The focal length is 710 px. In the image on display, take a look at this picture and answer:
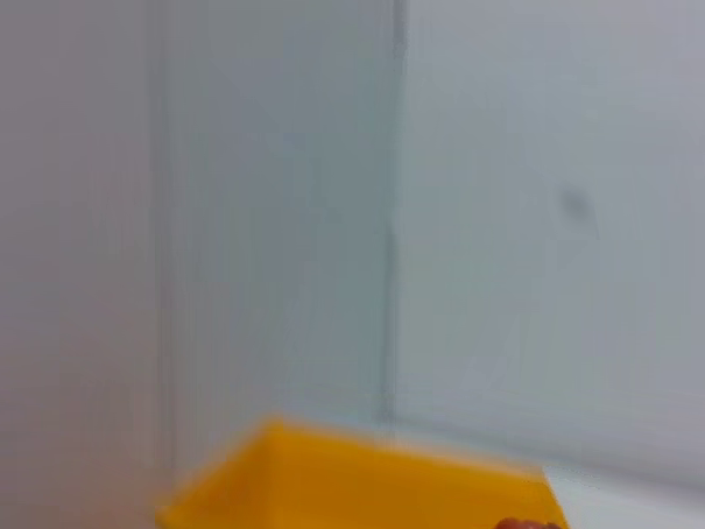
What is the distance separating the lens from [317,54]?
632mm

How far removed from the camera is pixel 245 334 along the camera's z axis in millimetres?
558

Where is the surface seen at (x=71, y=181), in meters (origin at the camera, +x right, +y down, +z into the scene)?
(-0.154, -0.046, 0.393)

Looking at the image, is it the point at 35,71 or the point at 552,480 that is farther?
the point at 552,480

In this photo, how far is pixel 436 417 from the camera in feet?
2.77

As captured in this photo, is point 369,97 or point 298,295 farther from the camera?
point 369,97

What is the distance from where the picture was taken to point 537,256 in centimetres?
78.4

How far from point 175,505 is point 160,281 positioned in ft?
0.50

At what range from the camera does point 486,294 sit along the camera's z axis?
0.81 meters

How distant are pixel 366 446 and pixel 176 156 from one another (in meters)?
0.23

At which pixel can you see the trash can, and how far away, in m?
(358,491), 0.461 m

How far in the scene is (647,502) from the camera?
0.69 m

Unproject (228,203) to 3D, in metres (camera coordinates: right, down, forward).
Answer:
(-0.091, -0.045, 0.525)

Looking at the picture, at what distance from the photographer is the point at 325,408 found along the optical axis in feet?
2.28

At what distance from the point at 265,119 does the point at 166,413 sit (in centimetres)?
23.7

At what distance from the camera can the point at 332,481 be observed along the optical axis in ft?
1.53

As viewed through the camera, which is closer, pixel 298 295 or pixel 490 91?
pixel 298 295

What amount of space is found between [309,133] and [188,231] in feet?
0.61
